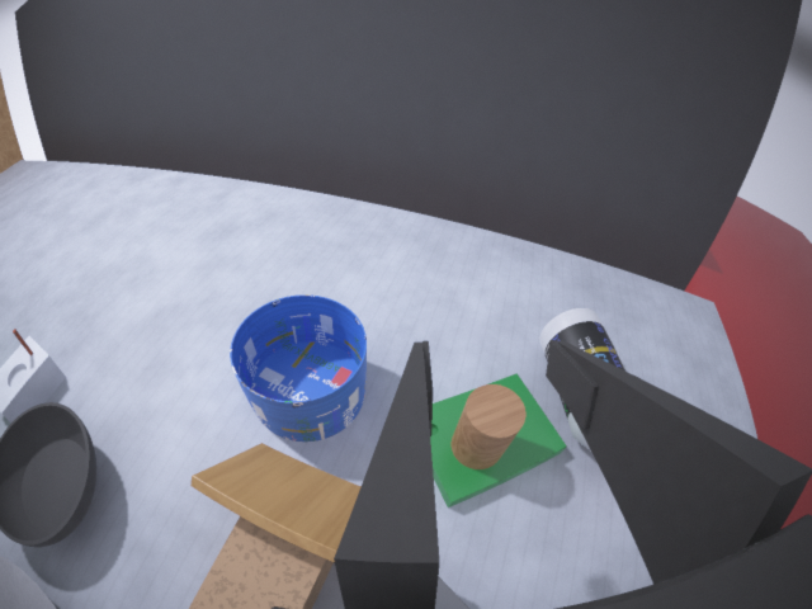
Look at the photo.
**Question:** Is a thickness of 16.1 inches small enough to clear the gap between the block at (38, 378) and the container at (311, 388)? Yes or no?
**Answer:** no

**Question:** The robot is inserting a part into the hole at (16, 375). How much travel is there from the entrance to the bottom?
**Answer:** 0.2 inches

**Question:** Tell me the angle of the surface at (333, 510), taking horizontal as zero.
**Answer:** 46°

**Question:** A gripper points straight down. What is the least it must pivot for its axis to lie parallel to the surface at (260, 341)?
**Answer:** 2°

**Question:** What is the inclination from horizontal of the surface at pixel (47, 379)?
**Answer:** 90°

